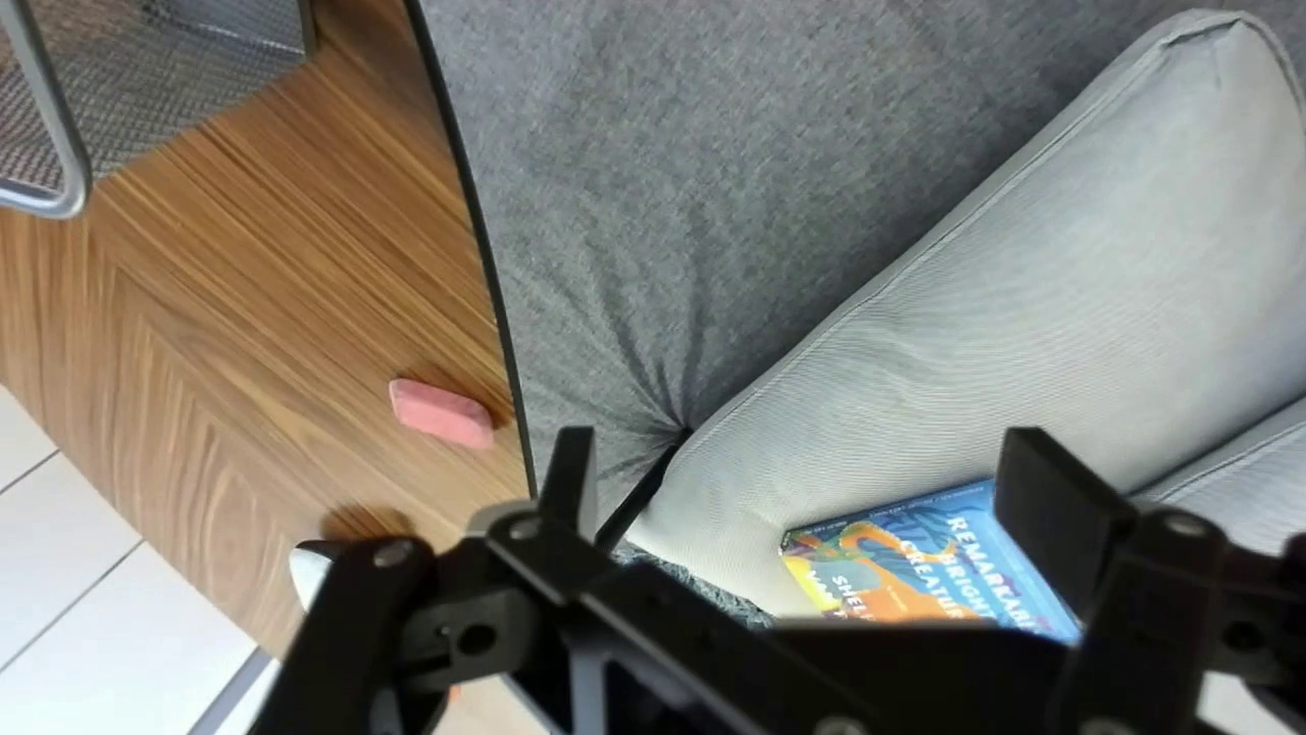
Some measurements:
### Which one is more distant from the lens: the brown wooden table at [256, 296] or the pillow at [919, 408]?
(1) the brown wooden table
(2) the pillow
2

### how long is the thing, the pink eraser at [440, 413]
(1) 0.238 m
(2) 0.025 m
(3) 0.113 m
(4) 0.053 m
4

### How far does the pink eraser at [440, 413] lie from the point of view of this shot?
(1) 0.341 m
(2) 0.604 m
1

